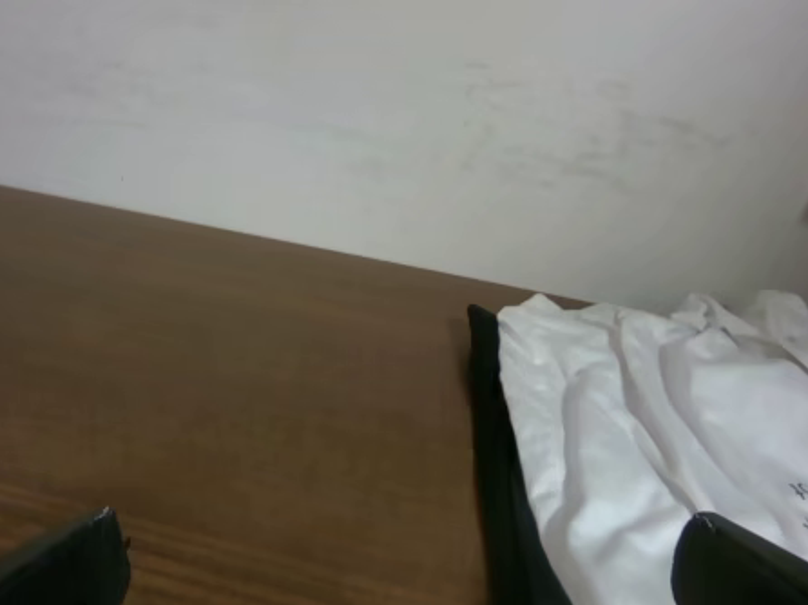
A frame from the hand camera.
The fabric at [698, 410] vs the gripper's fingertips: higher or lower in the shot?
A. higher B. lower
A.
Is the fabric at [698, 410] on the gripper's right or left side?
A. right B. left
A.
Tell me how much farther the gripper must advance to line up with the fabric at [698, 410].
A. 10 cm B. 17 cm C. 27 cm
C.
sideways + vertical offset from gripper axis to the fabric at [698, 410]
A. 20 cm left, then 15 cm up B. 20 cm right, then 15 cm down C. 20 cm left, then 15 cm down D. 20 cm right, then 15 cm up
B.
